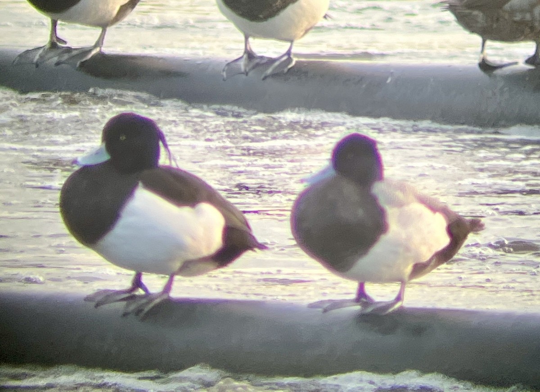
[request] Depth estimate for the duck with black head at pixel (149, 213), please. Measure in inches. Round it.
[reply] 61 in.
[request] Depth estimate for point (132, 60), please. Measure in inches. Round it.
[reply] 68 in.
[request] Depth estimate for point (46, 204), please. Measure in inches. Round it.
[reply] 68 in.
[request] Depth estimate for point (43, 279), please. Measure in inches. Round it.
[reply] 67 in.
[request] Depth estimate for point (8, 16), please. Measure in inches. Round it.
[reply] 67 in.
